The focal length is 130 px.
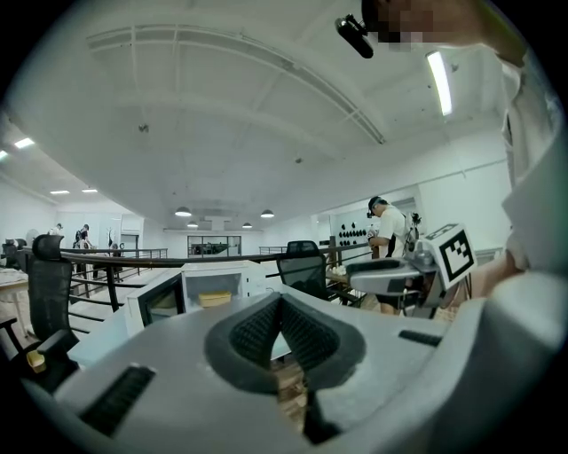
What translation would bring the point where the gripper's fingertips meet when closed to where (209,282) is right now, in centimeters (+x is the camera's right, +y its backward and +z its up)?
(-44.3, -58.9, -27.7)

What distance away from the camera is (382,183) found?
286.4cm

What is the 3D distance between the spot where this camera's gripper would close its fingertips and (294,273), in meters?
1.217

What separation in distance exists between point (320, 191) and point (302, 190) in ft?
2.613

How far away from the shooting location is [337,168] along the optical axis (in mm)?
3756

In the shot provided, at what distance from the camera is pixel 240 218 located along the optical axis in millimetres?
6187

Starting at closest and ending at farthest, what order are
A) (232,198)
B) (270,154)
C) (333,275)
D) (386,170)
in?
(333,275) < (386,170) < (270,154) < (232,198)

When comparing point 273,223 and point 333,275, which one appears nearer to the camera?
point 333,275

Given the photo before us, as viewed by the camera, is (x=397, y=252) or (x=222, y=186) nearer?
(x=397, y=252)

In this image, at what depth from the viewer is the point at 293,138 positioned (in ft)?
9.602

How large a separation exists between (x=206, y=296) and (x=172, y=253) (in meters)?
6.588

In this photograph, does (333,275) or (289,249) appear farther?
(333,275)

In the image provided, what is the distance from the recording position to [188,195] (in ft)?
14.626

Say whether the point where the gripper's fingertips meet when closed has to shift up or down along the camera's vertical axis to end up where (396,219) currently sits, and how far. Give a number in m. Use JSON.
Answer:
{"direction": "up", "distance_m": 0.140}

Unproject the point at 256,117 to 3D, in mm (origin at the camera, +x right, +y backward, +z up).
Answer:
(-535, -2215, 2184)

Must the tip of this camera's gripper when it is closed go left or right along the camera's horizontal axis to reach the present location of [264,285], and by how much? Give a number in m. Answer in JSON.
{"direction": "left", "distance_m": 0.119}

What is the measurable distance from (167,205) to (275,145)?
4.864m

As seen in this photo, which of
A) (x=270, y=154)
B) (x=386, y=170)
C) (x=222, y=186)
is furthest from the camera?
(x=222, y=186)

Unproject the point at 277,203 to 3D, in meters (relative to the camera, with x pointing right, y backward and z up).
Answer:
(-0.291, -5.977, 1.044)

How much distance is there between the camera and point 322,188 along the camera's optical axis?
423.8cm

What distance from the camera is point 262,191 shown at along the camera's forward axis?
17.111ft

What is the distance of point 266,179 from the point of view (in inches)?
181.31

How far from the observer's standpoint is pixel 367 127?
223.9 centimetres

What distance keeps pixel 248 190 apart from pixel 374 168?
4302mm

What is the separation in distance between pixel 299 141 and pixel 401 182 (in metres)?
2.680

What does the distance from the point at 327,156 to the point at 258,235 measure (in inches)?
171.77

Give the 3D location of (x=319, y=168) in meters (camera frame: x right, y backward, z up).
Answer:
(1.215, -4.216, 1.975)
